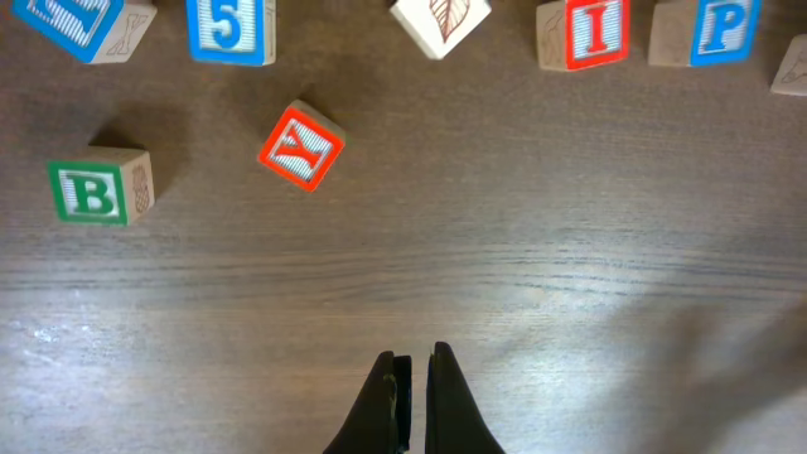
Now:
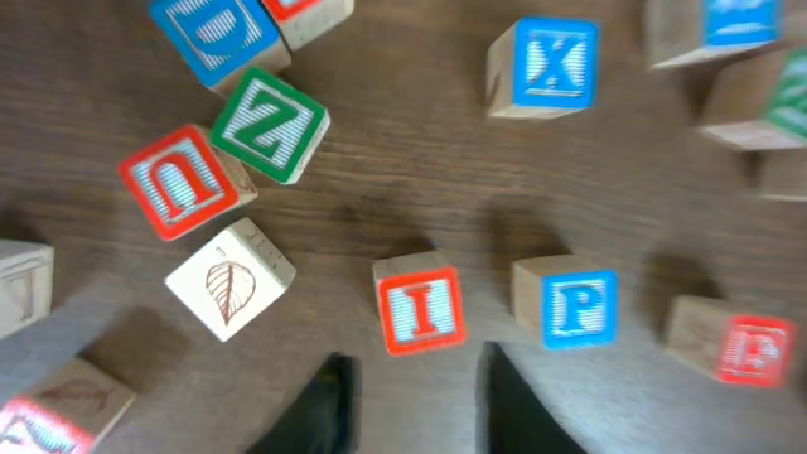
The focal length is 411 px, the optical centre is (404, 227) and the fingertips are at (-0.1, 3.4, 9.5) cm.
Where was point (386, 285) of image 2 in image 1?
[570, 6]
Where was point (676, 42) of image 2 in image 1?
out of view
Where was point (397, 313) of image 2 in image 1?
[577, 32]
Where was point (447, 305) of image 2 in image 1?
[616, 25]
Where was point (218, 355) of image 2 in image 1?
[407, 96]
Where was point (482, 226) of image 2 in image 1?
out of view
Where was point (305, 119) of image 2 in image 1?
out of view
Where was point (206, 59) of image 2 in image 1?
out of view
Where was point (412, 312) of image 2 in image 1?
[589, 31]
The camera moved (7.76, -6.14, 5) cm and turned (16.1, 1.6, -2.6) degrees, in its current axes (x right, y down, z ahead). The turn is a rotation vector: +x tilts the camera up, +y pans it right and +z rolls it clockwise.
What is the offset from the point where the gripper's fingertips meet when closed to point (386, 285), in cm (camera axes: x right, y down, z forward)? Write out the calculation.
Same point in image 1: (570, 6)
Lens distortion: small
Corrected for the turn = (570, 6) rotated by (-16.1, -1.6, 2.6) degrees = (548, 146)
Disparity in x = 548 - 386 = 162 px
Pixels from centre = 548 - 404 = 144 px
Depth = (focal length * move right - pixels from centre * move ahead) / disparity = (411 * 7.76 - 144 * 5) / 162 = (3189.36 - 720) / 162 = 2469.36 / 162 = 15.2 cm
Right of the camera = (x - centre x) * depth / focal length = (386 - 404) * 15.2 / 411 = -0.7 cm
Down from the camera = (y - centre y) * depth / focal length = (285 - 227) * 15.2 / 411 = 2.1 cm
From the fingertips = (right, down, depth) - fingertips = (-0.7, 2.1, 15.2) - (-0.1, 3.4, 9.5) = (-0.6, -1.3, 5.7) cm
Would closing now pinch that exact spot? no
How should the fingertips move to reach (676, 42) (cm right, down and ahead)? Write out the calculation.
Same point in image 1: out of view, so can't triangulate
Depth by eye: about 16.6 cm
Right of the camera: about 11.2 cm
Down from the camera: about -7.6 cm
From the fingertips = (right, down, depth) - fingertips = (11.2, -7.6, 16.6) - (-0.1, 3.4, 9.5) = (11.3, -11.0, 7.1) cm
Would closing now pinch that exact spot? no
